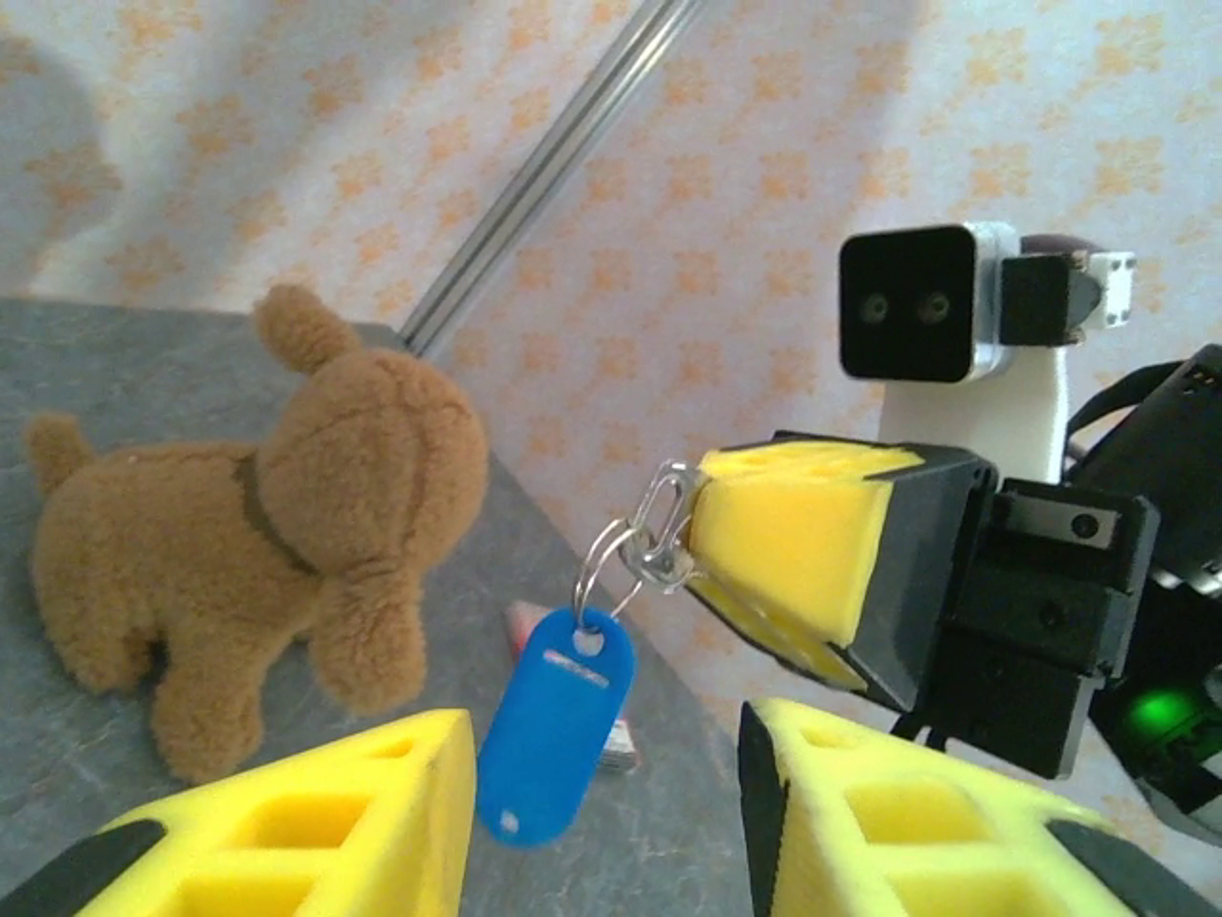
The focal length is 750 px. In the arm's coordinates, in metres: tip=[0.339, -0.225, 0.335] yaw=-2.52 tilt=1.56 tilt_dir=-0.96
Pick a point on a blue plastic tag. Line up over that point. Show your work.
Blue plastic tag: pixel (554, 738)
Going straight down, the gripper lands: below the picture
Error right in the picture ≈ 0.007 m
Error up in the picture ≈ 0.021 m
Picture right, in the arm's axes = (cos(yaw), sin(yaw)) = (cos(-2.52), sin(-2.52)) = (-0.813, -0.582)
Picture up, in the arm's axes = (-sin(yaw), cos(yaw)) = (0.582, -0.813)
Move = error right · picture right + error up · picture up = 0.007 · (-0.813, -0.582) + 0.021 · (0.582, -0.813) = (0.007, -0.021) m
New position = tip + move = (0.339, -0.225) + (0.007, -0.021) = (0.346, -0.246) m
Distance to move = √(0.007² + (-0.021)²) = 0.022 m
Lined up to begin with (within 0.02 m)? 0.022 ≥ 0.02, so no
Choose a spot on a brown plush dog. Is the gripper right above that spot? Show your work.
Brown plush dog: pixel (268, 537)
Going straight down, the gripper lands: below the picture
Error right in the picture ≈ -0.048 m
Error up in the picture ≈ 0.231 m
Picture right, in the arm's axes = (cos(yaw), sin(yaw)) = (cos(-2.52), sin(-2.52)) = (-0.813, -0.582)
Picture up, in the arm's axes = (-sin(yaw), cos(yaw)) = (0.582, -0.813)
Move = error right · picture right + error up · picture up = -0.048 · (-0.813, -0.582) + 0.231 · (0.582, -0.813) = (0.173, -0.160) m
New position = tip + move = (0.339, -0.225) + (0.173, -0.160) = (0.512, -0.385) m
Distance to move = √(0.173² + (-0.160)²) = 0.236 m
Lined up (within 0.02 m)? 0.236 ≥ 0.02, so no
